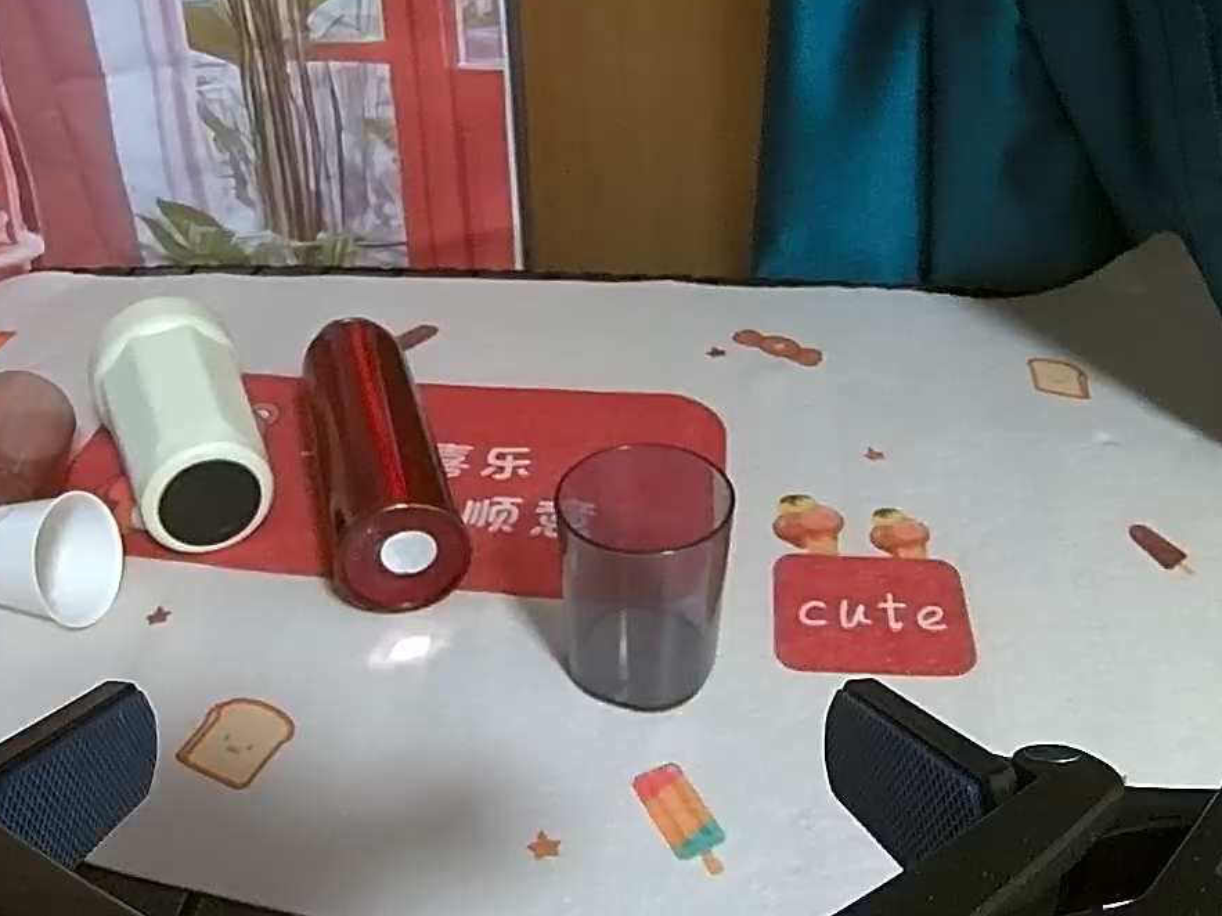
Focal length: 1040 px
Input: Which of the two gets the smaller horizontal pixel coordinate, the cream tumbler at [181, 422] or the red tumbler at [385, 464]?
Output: the cream tumbler
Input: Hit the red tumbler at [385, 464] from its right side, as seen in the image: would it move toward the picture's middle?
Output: no
